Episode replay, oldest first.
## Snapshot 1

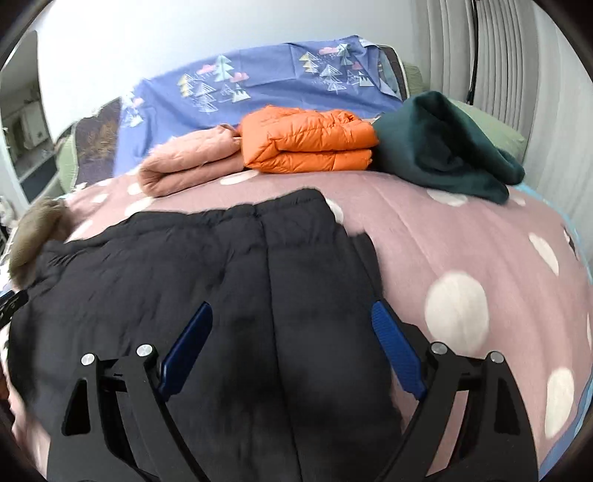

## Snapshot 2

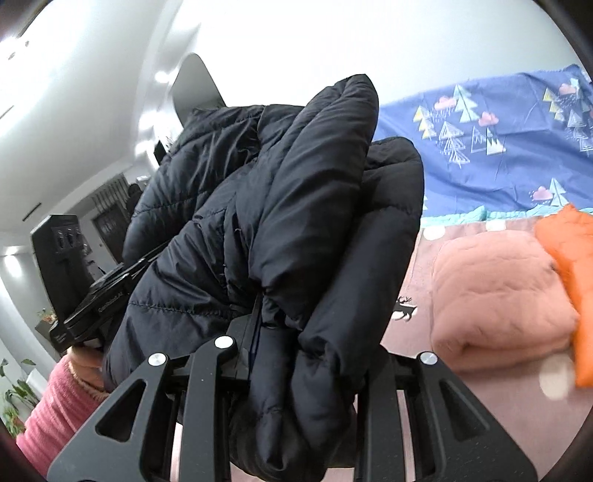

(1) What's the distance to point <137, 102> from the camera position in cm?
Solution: 206.1 cm
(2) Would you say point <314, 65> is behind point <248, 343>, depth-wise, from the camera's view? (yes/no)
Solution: yes
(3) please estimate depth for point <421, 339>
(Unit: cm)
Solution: 25.7 cm
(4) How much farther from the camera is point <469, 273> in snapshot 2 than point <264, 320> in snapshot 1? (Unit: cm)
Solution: 7.5 cm
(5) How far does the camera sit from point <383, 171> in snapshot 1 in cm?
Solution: 35.9 cm
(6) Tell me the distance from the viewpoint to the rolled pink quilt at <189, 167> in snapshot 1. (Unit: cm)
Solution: 37.3 cm
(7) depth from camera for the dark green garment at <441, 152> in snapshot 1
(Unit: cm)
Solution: 24.1 cm
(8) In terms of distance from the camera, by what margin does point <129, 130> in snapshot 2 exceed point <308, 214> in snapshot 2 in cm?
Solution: 247.1 cm
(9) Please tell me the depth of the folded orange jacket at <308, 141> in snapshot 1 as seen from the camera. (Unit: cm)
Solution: 32.5 cm
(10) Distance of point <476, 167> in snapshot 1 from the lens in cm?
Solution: 24.5 cm
